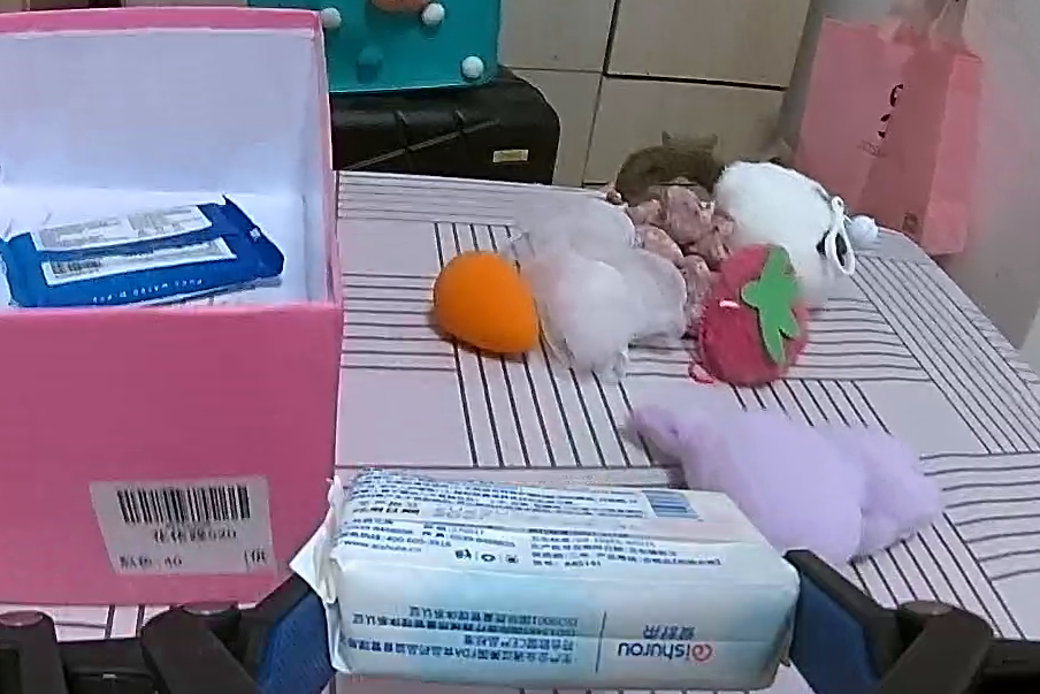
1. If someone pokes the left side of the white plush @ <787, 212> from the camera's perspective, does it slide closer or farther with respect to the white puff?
Farther
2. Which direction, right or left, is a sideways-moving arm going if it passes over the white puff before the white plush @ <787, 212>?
Right
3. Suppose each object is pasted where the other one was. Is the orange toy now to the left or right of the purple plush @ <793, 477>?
Right
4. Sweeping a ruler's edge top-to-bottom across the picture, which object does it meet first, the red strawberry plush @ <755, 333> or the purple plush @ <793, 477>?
The red strawberry plush
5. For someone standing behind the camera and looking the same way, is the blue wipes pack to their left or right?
Left
